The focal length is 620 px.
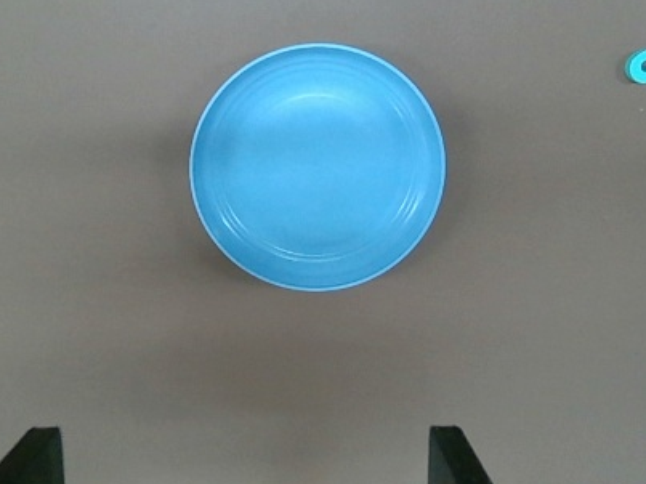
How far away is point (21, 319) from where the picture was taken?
1.753 ft

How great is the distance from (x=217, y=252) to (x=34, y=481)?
393mm

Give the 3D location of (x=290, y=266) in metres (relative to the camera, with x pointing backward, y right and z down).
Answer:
(-0.514, -0.027, 0.020)

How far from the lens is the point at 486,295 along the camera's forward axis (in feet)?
1.81

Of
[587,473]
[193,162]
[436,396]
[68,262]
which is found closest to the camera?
[193,162]

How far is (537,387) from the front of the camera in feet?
1.93

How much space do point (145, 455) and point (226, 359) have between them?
0.13 m

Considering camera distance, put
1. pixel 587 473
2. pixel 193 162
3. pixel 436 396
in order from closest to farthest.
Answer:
1. pixel 193 162
2. pixel 436 396
3. pixel 587 473

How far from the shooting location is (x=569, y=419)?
603mm

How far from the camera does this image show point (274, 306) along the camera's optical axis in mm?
544

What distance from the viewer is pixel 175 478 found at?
0.60 m

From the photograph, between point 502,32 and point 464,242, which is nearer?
point 502,32

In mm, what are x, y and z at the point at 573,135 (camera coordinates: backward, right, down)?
(-506, 200, -86)

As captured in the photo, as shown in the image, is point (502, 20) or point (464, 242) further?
point (464, 242)

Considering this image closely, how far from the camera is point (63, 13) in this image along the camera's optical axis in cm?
44.8

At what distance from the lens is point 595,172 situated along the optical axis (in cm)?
51.8

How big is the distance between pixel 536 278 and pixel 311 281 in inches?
7.71

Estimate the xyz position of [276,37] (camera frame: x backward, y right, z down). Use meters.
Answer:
(-0.465, -0.036, -0.156)

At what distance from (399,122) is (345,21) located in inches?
3.46

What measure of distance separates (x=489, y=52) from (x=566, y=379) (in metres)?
0.31

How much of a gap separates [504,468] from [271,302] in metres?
0.28

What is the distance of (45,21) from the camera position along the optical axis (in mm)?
449
